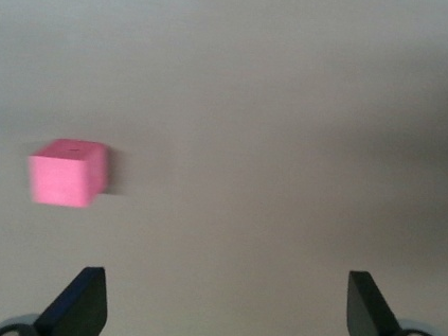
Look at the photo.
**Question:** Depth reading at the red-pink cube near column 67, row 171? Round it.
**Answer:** 46 centimeters

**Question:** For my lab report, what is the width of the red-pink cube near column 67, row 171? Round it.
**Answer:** 9 centimeters

